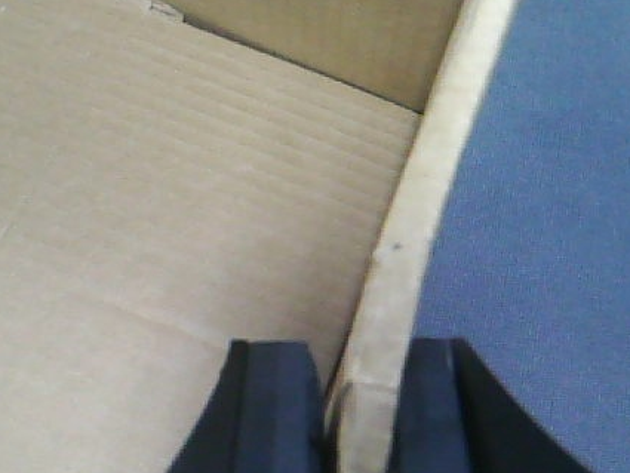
### Give me the range from the camera to the spot at pixel (134,48). (in centimetres) Round it. Reply in plain English.
The spot at pixel (134,48) has a depth from the camera of 33 cm.

### Guess how far the spot at pixel (58,187) is from the lens. (in centimetres) Round it. Reply in plain English.
The z-distance from the camera to the spot at pixel (58,187) is 30 cm.

### How far does the spot at pixel (512,405) lie from the point of view of this shot in centimetres? Round it. Reply in plain English.
The z-distance from the camera to the spot at pixel (512,405) is 9 cm.

### Order the spot at pixel (605,36) and the spot at pixel (261,439) by distance to the camera: which is closest? Reply in plain English.
Of the spot at pixel (605,36) and the spot at pixel (261,439), the shallower in depth is the spot at pixel (261,439).

### quick q: the spot at pixel (18,0) under 70 cm from the cam?
Yes

### What is the depth value of the spot at pixel (186,221) in centimetres? Round it. Reply in plain English.
The estimated depth of the spot at pixel (186,221) from the camera is 30 cm.

### Give an estimate of the distance between the spot at pixel (134,48) and the spot at pixel (58,187). (in centimetres) Round it. Reply in plain English.
The spot at pixel (58,187) lies at a distance from the spot at pixel (134,48) of about 7 cm.

### How far is the spot at pixel (261,439) from the spot at pixel (186,221) in centimetres? Round it. Reply in plain English.
The distance from the spot at pixel (261,439) to the spot at pixel (186,221) is 22 cm.

